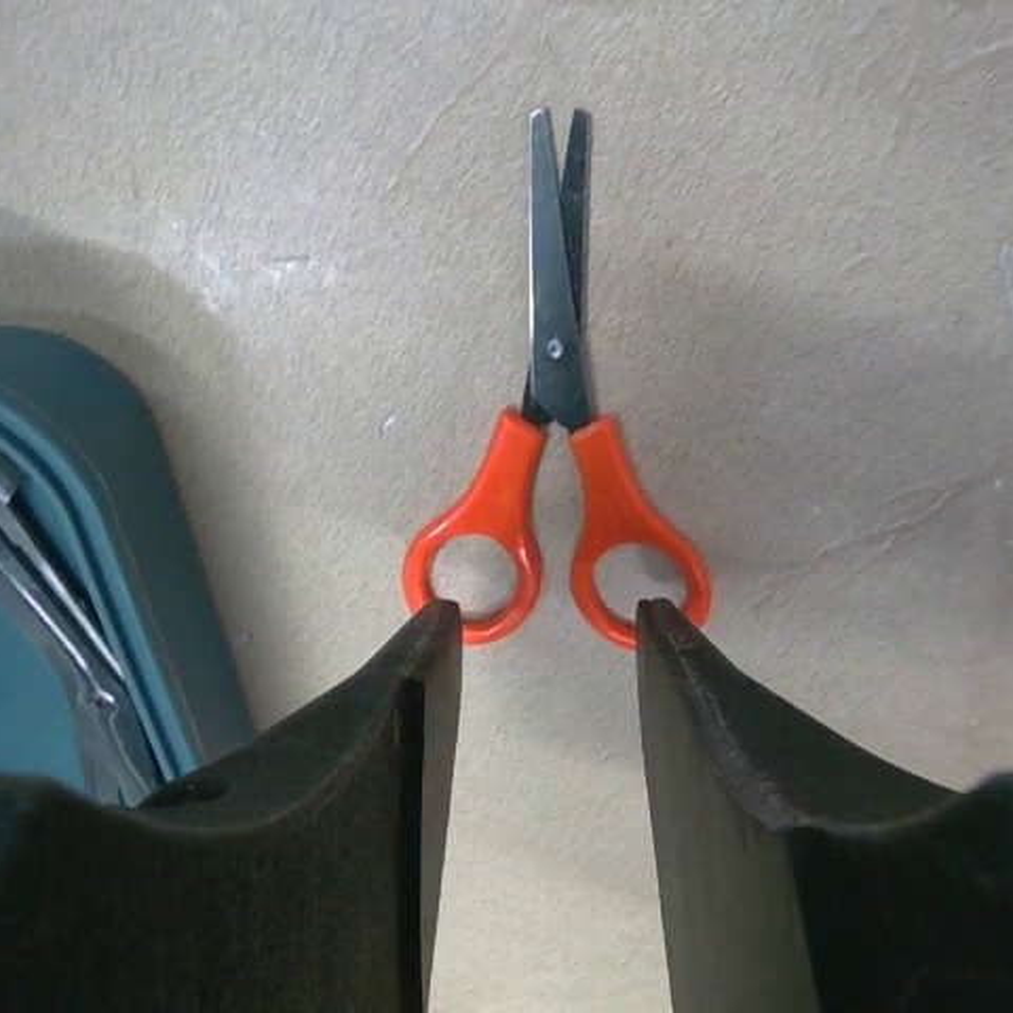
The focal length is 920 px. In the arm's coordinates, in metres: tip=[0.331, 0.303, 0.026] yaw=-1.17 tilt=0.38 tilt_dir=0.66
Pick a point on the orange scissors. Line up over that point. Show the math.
Orange scissors: pixel (608, 482)
Where the gripper would land: (555, 575)
Offset right in the image: about 0.009 m
Offset up in the image: about 0.019 m
Image right, in the arm's axes = (cos(yaw), sin(yaw)) = (cos(-1.17), sin(-1.17)) = (0.390, -0.921)
Image up, in the arm's axes = (-sin(yaw), cos(yaw)) = (0.921, 0.390)
Move = offset right * image right + offset up * image up = 0.009 * (0.390, -0.921) + 0.019 * (0.921, 0.390) = (0.021, -0.001) m
Goal = tip + move = (0.331, 0.303) + (0.021, -0.001) = (0.352, 0.302) m
Length of the move = sqrt(0.021^2 + (-0.001)^2) = 0.021 m
Lined up before the move (within 0.02 m)? 0.021 >= 0.02, so no
